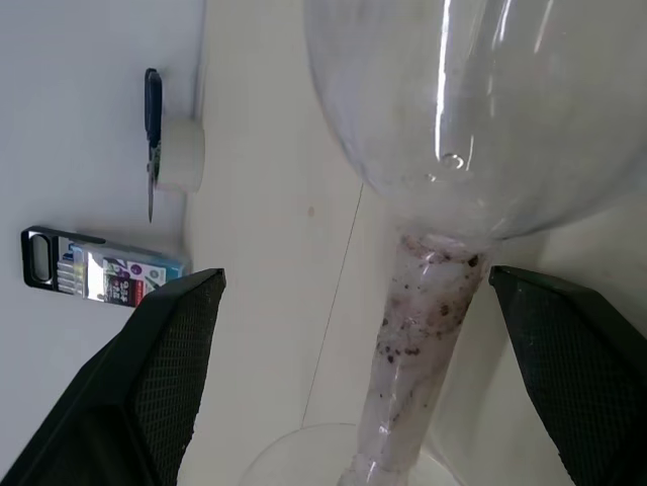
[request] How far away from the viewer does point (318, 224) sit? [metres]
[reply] 0.200 m
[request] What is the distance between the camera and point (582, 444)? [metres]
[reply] 0.067 m
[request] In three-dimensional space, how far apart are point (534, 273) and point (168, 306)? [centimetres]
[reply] 7.3 cm
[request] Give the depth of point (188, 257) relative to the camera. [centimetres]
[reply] 54.3 cm
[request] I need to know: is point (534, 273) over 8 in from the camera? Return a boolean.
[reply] False
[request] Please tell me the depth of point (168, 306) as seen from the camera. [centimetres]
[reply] 7.1 cm
